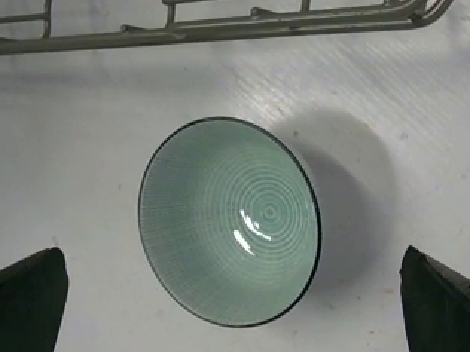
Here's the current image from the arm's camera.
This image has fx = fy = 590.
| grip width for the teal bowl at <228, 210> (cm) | 10.2 |
